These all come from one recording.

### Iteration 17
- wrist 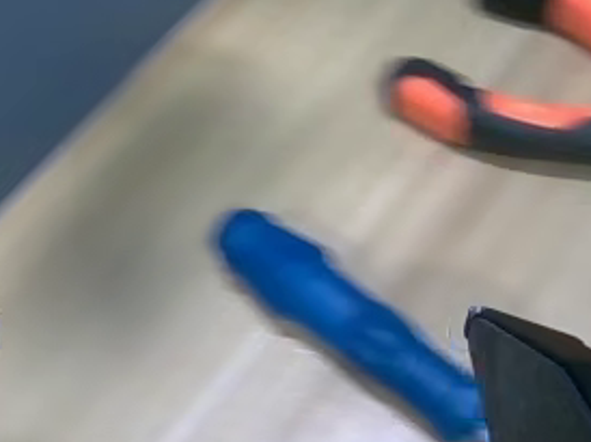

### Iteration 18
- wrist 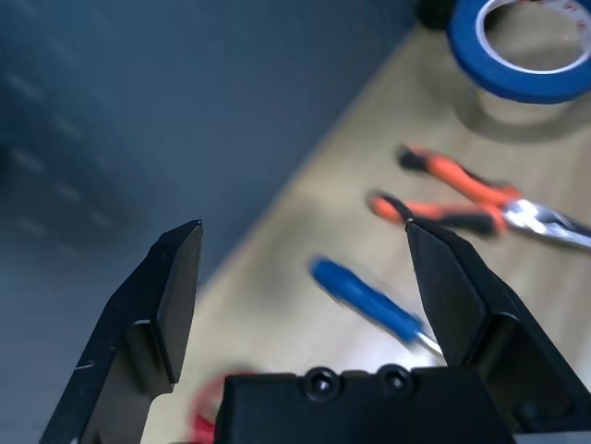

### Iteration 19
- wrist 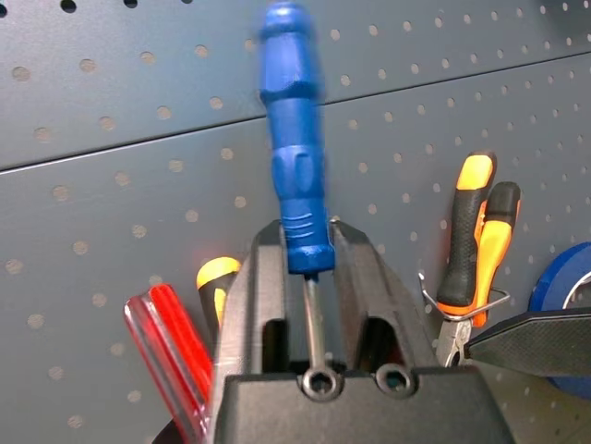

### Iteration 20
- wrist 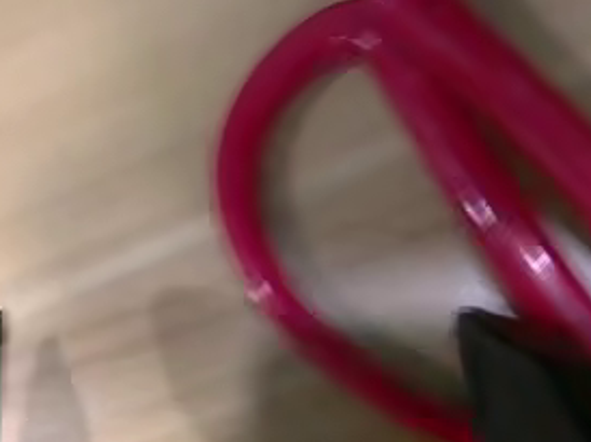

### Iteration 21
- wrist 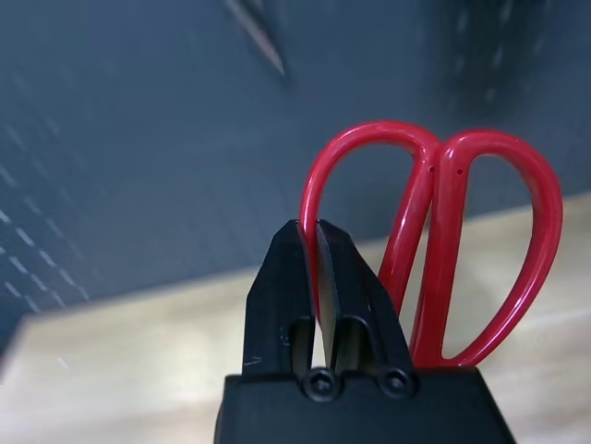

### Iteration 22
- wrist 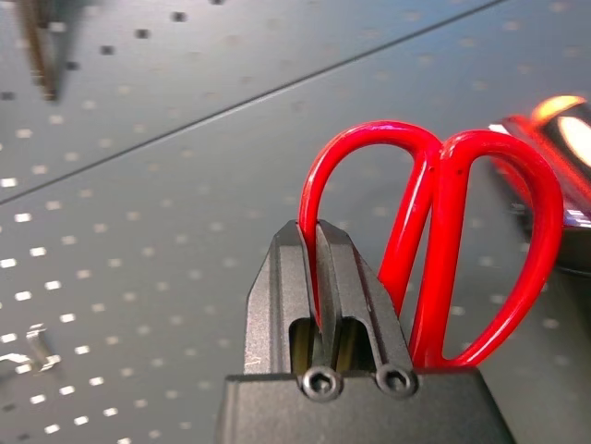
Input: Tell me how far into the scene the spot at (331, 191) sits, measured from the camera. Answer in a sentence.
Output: From the lens, the spot at (331, 191) is about 218 mm away.
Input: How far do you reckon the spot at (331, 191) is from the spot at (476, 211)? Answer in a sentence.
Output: Measured point to point, the spot at (331, 191) and the spot at (476, 211) are 85 mm apart.
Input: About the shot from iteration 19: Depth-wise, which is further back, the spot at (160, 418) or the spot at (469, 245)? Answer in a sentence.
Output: Out of the spot at (160, 418) and the spot at (469, 245), the one further from the camera is the spot at (469, 245).
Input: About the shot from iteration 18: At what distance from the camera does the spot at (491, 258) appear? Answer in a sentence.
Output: Measured from the camera, the spot at (491, 258) is 248 mm away.
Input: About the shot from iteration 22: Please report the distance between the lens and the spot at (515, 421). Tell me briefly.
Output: The depth at the spot at (515, 421) is 222 mm.
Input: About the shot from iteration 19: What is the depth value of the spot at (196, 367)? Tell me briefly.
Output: The depth at the spot at (196, 367) is 145 mm.
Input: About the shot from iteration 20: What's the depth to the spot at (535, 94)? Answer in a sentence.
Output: The photo places the spot at (535, 94) at a depth of 134 mm.
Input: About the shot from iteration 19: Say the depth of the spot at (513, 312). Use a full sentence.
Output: The distance between the camera and the spot at (513, 312) comes out to 256 mm.
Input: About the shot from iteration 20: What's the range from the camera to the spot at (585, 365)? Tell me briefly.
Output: The spot at (585, 365) sits 106 mm from the camera.
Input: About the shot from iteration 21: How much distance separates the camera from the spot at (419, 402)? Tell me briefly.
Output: The depth of the spot at (419, 402) is 61 mm.
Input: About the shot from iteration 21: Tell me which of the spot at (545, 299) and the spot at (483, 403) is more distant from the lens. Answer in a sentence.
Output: In terms of distance to the camera, between the spot at (545, 299) and the spot at (483, 403) the larger belongs to the spot at (545, 299).
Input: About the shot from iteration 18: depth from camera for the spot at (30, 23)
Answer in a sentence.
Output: In camera coordinates, the spot at (30, 23) has a depth of 143 mm.
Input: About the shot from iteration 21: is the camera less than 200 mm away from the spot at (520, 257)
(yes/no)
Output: No
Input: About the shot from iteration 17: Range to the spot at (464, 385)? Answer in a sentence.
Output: The photo places the spot at (464, 385) at a depth of 214 mm.
